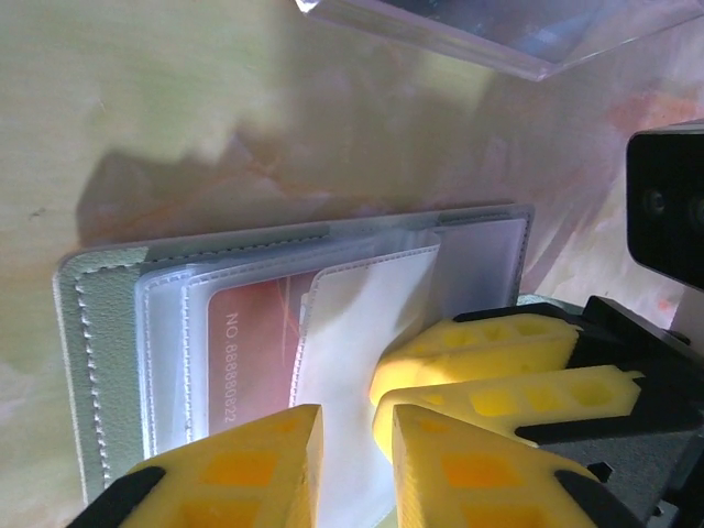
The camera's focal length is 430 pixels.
the red credit card at (250,352) z distance from camera (cm): 10
the spot at pixel (315,278) depth value (cm): 10
the spot at pixel (26,89) distance to camera (cm): 7
